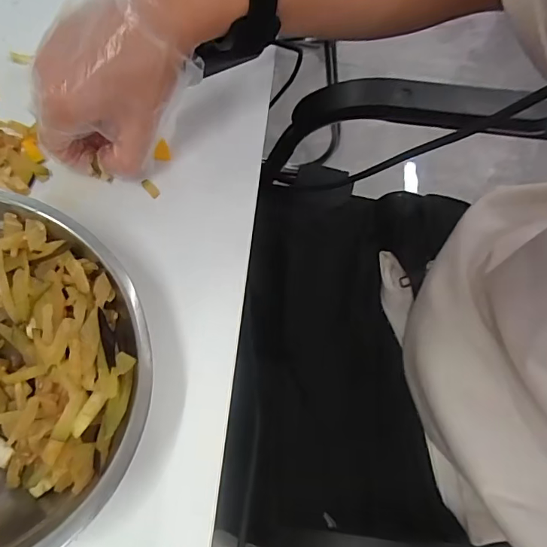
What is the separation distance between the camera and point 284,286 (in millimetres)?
486

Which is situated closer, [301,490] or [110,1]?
[110,1]

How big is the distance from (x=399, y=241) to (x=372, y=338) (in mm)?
106

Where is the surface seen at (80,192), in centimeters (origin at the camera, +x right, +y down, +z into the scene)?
(-14.3, -6.0, 31.6)

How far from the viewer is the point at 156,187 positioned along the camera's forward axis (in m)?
0.33

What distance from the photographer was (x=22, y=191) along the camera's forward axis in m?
0.31

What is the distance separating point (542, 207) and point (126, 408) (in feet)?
1.36

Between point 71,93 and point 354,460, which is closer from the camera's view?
point 71,93

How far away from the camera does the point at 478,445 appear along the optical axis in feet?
1.02

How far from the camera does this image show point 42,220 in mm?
247

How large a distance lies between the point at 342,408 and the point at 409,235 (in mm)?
194

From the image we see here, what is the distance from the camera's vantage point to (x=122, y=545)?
0.751 feet

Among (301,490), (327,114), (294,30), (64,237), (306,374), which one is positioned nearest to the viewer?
(64,237)

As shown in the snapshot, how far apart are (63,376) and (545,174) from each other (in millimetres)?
1366

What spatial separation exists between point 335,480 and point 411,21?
0.39m

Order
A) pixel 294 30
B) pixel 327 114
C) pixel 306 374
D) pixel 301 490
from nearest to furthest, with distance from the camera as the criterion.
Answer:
pixel 294 30 → pixel 301 490 → pixel 306 374 → pixel 327 114

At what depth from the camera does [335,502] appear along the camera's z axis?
16.47 inches

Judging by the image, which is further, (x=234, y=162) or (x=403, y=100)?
(x=403, y=100)

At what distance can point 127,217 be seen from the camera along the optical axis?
0.31m

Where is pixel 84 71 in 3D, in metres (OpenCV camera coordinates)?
(-0.110, -0.116, 0.251)

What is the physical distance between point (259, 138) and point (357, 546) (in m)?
0.32

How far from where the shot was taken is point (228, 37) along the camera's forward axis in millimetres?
299

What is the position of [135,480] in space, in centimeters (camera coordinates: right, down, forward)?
(-7.9, 11.7, 24.1)
